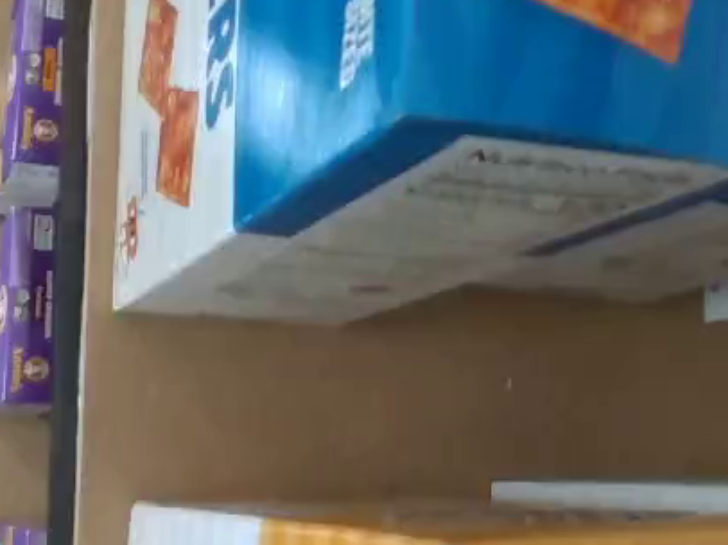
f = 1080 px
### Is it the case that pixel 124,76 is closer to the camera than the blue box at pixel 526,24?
No.

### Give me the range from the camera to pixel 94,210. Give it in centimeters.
33.6 cm.

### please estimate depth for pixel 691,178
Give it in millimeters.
164 mm.

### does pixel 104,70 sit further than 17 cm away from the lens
Yes.

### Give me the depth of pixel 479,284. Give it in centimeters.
38.4 cm.

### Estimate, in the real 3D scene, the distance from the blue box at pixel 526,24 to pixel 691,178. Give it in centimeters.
4.0 cm.

